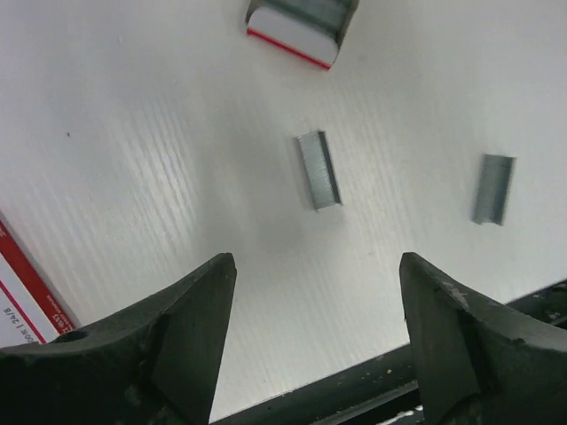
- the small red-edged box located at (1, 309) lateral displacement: 5.2 inches to the left
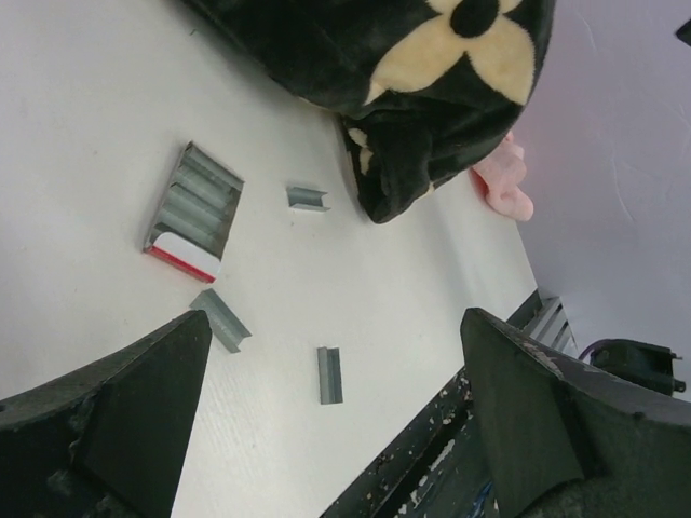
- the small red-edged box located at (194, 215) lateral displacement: 3.0 inches to the left
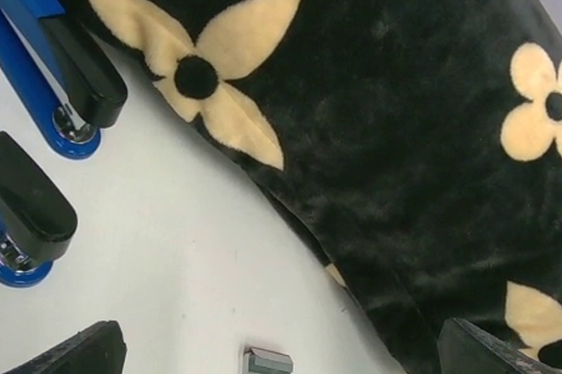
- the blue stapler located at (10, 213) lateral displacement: 5.2 inches to the left
